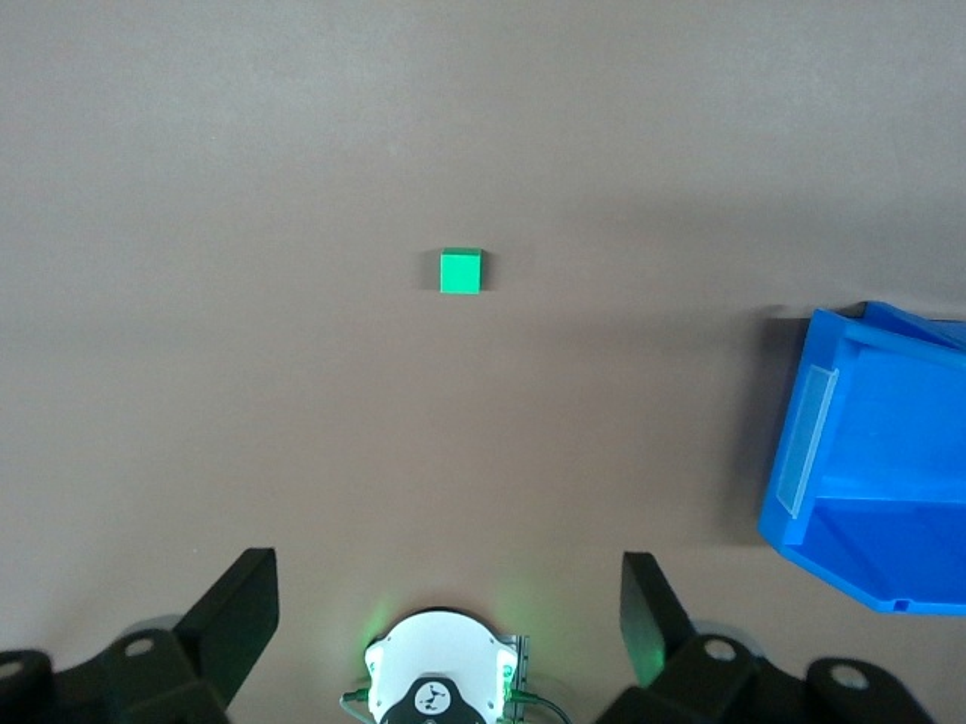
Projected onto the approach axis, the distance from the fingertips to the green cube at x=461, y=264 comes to 36 centimeters.
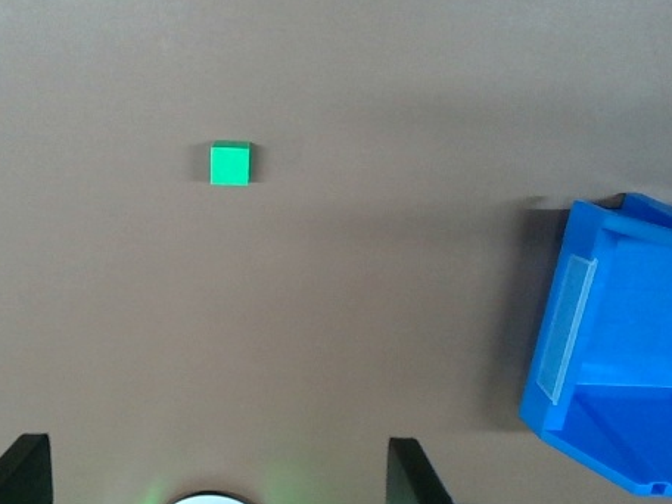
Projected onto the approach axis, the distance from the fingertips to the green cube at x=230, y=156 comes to 36 centimeters.
